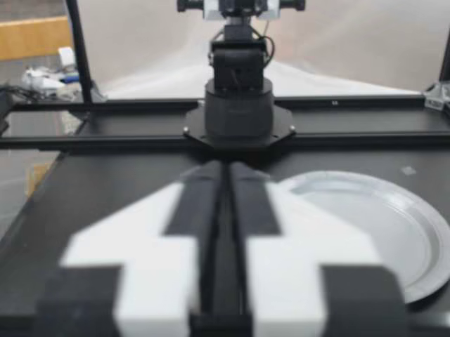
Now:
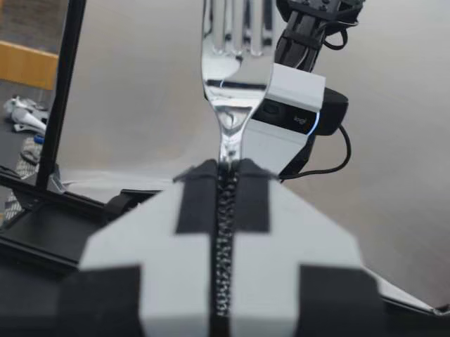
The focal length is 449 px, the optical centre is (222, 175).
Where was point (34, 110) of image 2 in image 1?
[49, 75]
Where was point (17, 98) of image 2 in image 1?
[31, 69]
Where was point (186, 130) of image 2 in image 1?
[181, 19]
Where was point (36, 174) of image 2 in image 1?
[80, 93]
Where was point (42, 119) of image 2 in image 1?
[59, 79]
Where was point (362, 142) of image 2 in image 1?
out of view
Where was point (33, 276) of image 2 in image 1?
[110, 154]
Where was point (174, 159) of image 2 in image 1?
[181, 48]
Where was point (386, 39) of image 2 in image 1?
out of view
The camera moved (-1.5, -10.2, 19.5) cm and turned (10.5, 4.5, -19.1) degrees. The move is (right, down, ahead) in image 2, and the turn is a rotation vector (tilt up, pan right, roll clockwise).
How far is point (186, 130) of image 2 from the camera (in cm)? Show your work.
Match in image 1: (181, 19)
Lens distortion: small
With the camera's turn undone = (181, 19) rotated by (-10.5, -4.5, 19.1) degrees = (187, 94)
Disparity in y = 94 - 130 = -36 px
Pixels from centre = 94 - 175 = -81 px
Depth = (focal length * move down - pixels from centre * move ahead) / disparity = (449 * (-10.2) - (-81) * 19.5) / (-36) = (-4579.8 - (-1579.5)) / (-36) = -3000.3 / (-36) = 83.3 cm
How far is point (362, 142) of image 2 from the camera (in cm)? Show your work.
Match in image 1: out of view, so can't triangulate
Depth by eye ≈ 81.7 cm
